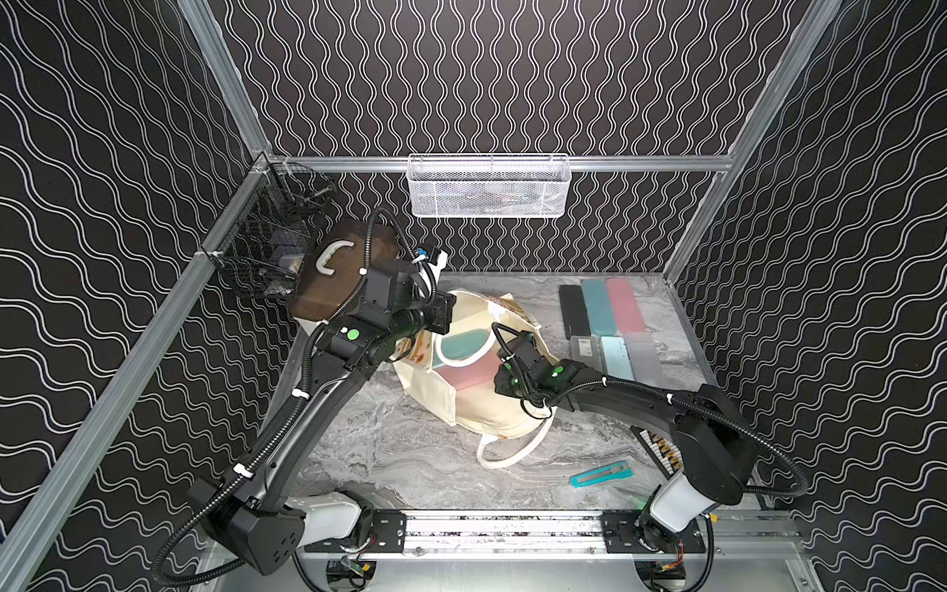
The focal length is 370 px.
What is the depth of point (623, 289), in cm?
117.8
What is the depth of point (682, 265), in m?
1.201
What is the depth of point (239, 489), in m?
0.389
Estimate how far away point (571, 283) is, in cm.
121.2
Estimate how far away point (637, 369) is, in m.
0.992
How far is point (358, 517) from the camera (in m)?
0.649
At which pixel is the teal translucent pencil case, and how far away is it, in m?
(602, 321), 1.090 m
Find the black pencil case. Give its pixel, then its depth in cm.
(575, 315), 111.9 cm
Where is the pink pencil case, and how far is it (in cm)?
(629, 317), 112.0 cm
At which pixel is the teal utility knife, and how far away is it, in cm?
(608, 472), 83.4 cm
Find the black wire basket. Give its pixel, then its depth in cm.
(267, 242), 94.5 cm
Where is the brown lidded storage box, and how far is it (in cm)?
(341, 253), 101.1 cm
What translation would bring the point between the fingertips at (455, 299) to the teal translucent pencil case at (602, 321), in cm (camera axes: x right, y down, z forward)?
41.7, 5.2, 37.1
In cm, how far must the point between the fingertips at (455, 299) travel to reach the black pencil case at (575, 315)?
53.0
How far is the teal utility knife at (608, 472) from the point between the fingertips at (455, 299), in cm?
52.9
